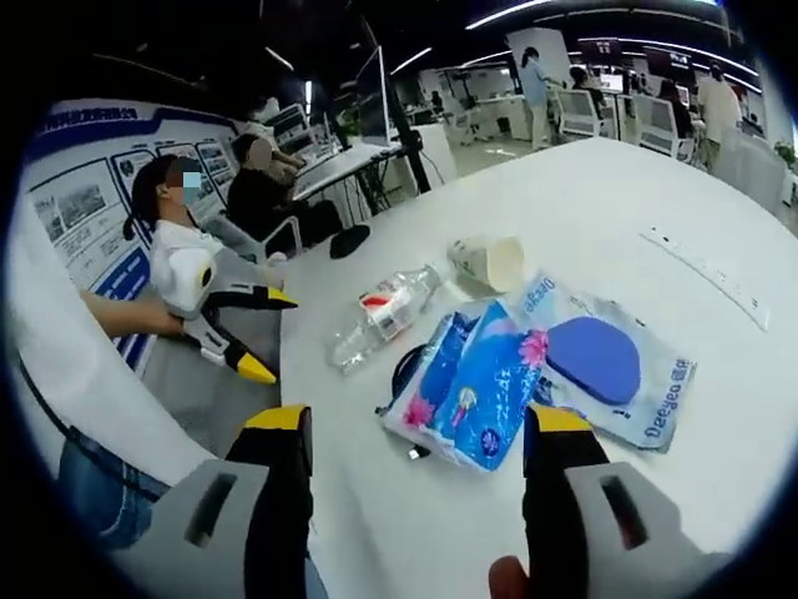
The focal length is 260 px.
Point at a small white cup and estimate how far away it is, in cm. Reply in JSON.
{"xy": [489, 261], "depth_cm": 27.1}
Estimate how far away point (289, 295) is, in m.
0.477
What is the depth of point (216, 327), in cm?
25.0
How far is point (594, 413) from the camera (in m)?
0.159
